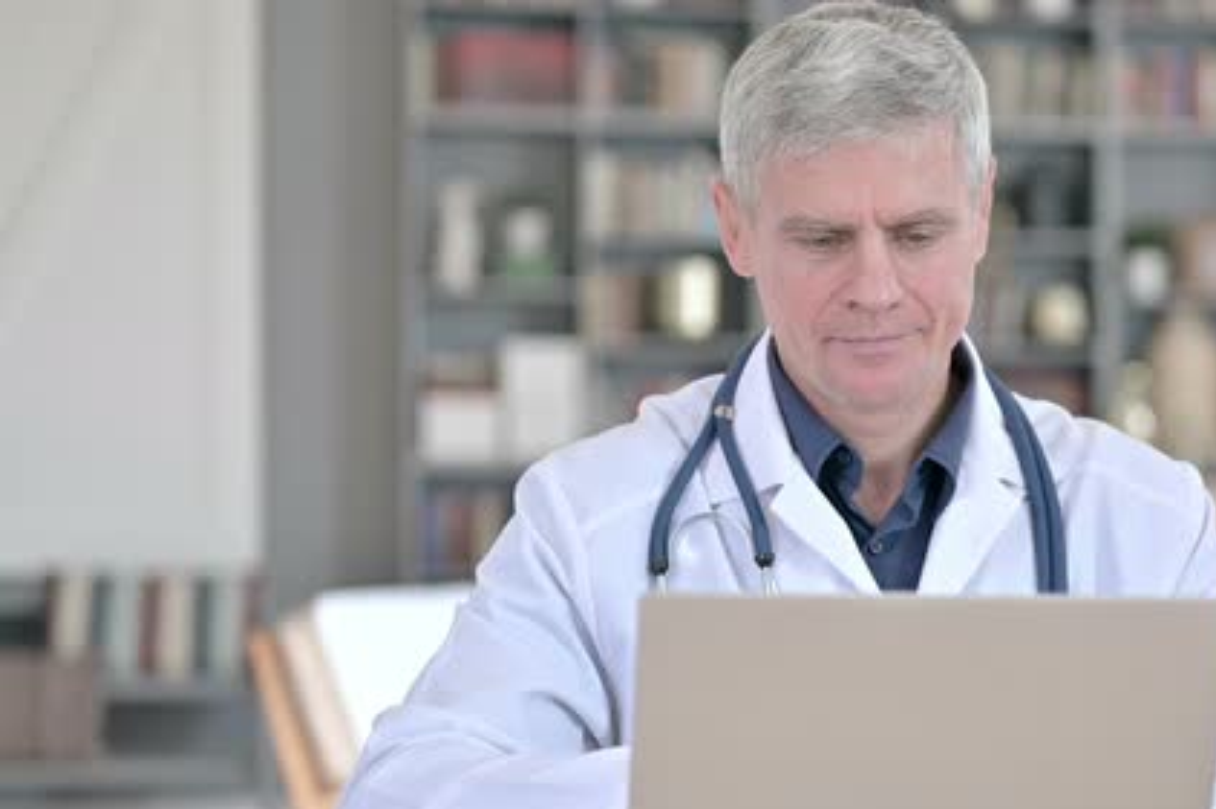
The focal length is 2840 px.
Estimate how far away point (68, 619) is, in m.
8.359
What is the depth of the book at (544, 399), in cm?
859.4
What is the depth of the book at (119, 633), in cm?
840.6
